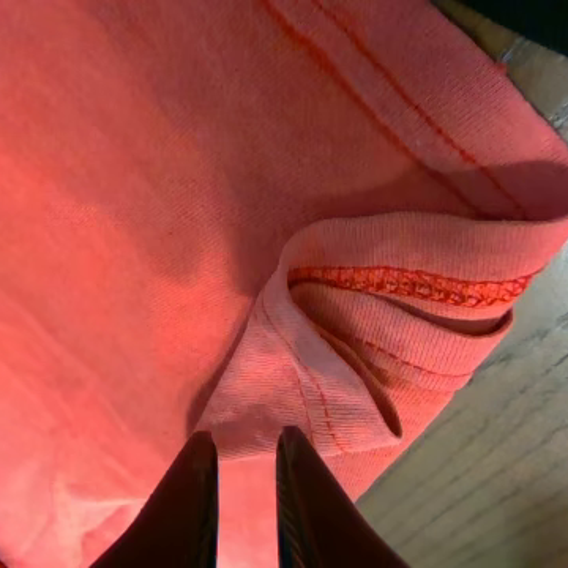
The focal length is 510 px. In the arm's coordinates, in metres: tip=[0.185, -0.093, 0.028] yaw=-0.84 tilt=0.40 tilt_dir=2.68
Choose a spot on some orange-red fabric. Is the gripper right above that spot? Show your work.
Orange-red fabric: at (133, 221)
Spot straight below the gripper: (289, 370)
Gap right in the image: about -0.048 m
Gap up in the image: about 0.021 m
Image right, in the arm's axes = (cos(yaw), sin(yaw)) = (cos(-0.84), sin(-0.84)) = (0.667, -0.745)
Image up, in the arm's axes = (-sin(yaw), cos(yaw)) = (0.745, 0.667)
Move = gap right * image right + gap up * image up = -0.048 * (0.667, -0.745) + 0.021 * (0.745, 0.667) = (-0.016, 0.050) m
New position = tip + move = (0.185, -0.093) + (-0.016, 0.050) = (0.169, -0.043) m
Length of the move = sqrt((-0.016)^2 + 0.050^2) = 0.052 m
Lined up (within 0.02 m)? 0.052 >= 0.02, so no
